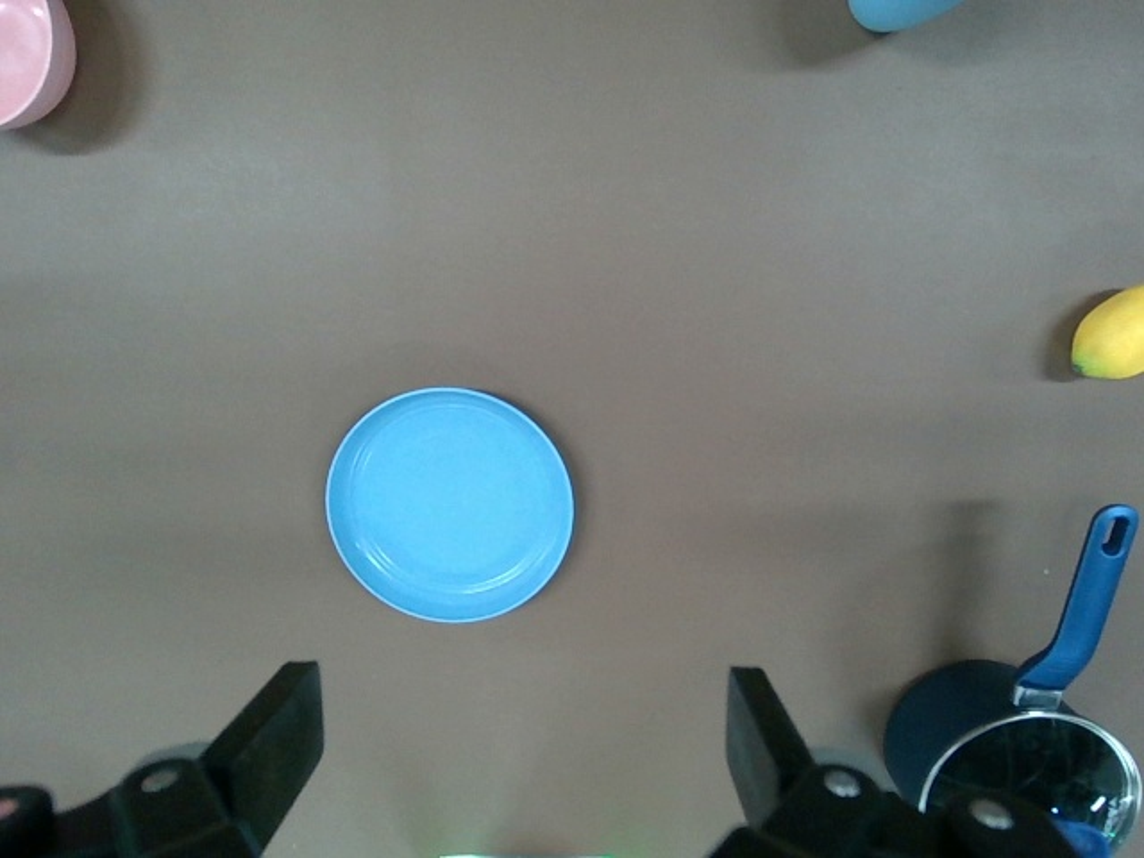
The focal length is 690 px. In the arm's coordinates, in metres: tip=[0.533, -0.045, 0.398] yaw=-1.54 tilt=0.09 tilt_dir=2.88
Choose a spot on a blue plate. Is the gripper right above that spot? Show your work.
Blue plate: pixel (451, 504)
Going straight down, the gripper lands at: (570, 405)
Error right in the image ≈ -0.100 m
Error up in the image ≈ -0.083 m
Image right, in the arm's axes = (cos(yaw), sin(yaw)) = (cos(-1.54), sin(-1.54)) = (0.031, -1.000)
Image up, in the arm's axes = (-sin(yaw), cos(yaw)) = (1.000, 0.031)
Move = error right · image right + error up · image up = -0.100 · (0.031, -1.000) + (-0.083) · (1.000, 0.031) = (-0.086, 0.097) m
New position = tip + move = (0.533, -0.045) + (-0.086, 0.097) = (0.447, 0.052) m
Distance to move = √((-0.086)² + 0.097²) = 0.130 m
Lined up (within 0.02 m)? 0.130 ≥ 0.02, so no
